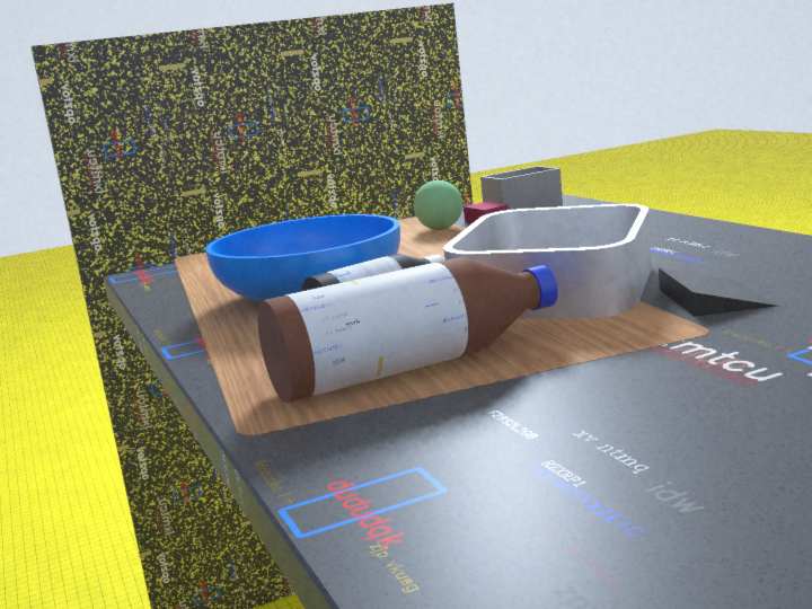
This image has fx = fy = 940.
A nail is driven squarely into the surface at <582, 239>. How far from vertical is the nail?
90°
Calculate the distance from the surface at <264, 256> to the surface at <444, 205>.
33.0 centimeters
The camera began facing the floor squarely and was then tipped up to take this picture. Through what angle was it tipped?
75°
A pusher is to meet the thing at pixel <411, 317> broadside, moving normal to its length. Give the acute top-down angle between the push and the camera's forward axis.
25°
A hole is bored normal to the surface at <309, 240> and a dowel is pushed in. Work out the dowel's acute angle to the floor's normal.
68°
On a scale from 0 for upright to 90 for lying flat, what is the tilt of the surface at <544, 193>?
0°
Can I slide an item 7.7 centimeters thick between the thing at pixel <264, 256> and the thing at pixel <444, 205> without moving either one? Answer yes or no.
Yes
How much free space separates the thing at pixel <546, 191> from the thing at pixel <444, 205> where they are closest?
5.2 centimeters
